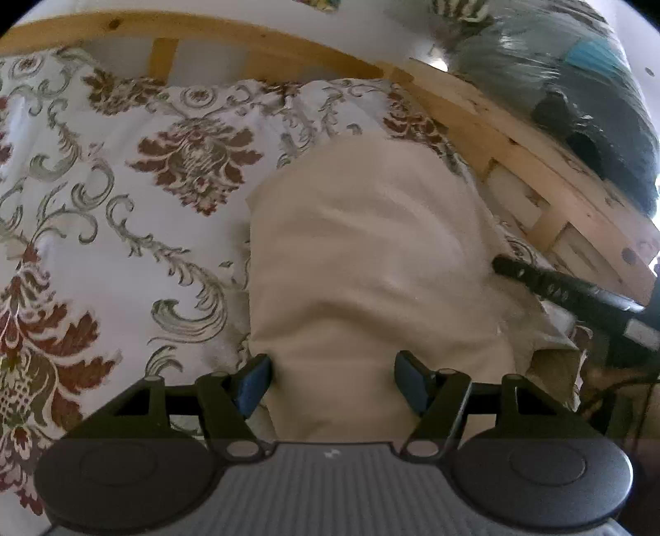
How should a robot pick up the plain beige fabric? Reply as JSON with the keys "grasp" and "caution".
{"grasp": "Pinch a raised fold or an edge of the fabric between the fingers, then lift slowly.", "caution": "Avoid catching the patterned cloth underneath."}
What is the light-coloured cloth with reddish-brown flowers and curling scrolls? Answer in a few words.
A floral bedspread
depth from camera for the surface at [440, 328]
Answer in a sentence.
The surface at [440, 328] sits about 162 mm away.
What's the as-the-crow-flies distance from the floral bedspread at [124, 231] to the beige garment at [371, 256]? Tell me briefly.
Looks like 225 mm.
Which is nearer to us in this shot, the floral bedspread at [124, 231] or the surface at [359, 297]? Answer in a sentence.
The surface at [359, 297] is closer.
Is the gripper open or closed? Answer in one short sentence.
The gripper is open, with its two fingers spread apart.
